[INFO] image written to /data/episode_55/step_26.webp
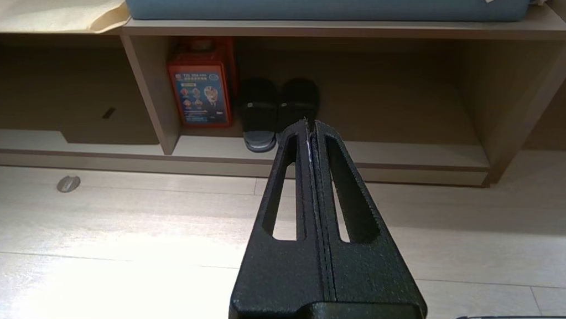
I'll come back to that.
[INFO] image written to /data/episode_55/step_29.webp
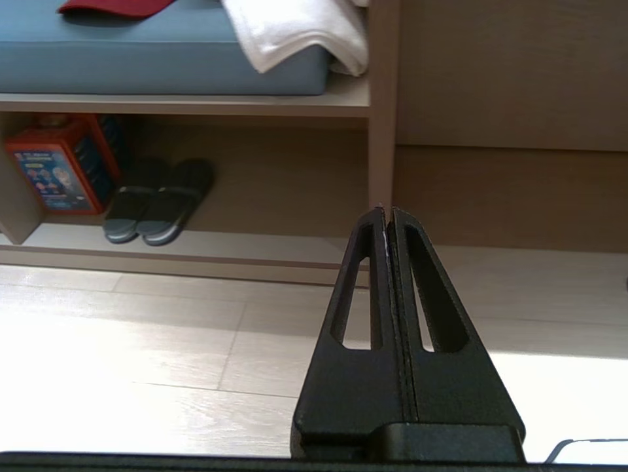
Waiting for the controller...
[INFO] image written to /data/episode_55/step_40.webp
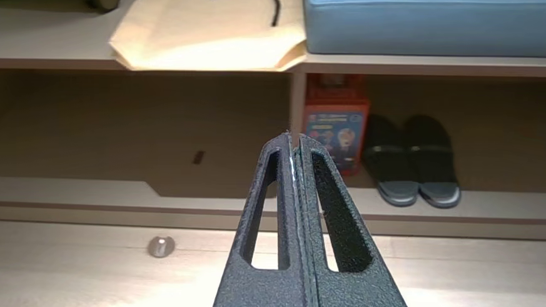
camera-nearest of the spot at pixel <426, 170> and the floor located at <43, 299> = the floor located at <43, 299>
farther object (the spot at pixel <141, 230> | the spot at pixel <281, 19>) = the spot at pixel <141, 230>
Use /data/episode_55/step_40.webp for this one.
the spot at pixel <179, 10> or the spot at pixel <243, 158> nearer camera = the spot at pixel <179, 10>
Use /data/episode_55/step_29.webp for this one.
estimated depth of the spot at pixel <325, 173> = 1071 millimeters
